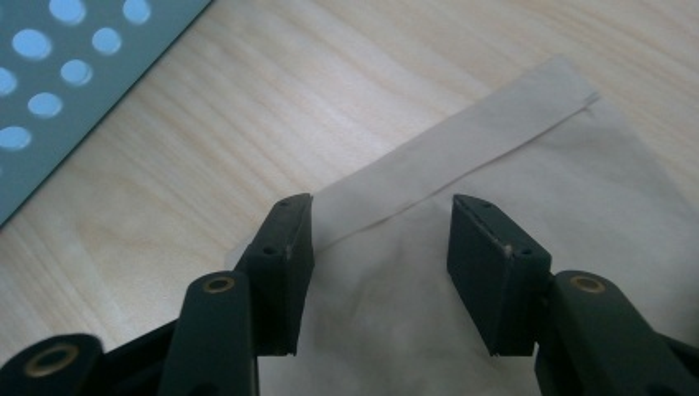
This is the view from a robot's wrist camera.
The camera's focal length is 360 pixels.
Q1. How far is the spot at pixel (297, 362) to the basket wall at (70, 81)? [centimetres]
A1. 12.2

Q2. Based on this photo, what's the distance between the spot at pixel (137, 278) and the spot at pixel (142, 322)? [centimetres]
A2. 1.6

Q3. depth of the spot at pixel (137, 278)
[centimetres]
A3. 12.8

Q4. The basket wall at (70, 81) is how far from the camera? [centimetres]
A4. 12.2

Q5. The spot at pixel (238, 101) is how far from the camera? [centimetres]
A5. 13.8

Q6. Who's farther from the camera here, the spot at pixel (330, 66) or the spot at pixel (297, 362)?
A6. spot at pixel (330, 66)

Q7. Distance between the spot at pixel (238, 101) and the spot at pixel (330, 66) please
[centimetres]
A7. 3.8

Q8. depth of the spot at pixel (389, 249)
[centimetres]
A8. 11.9

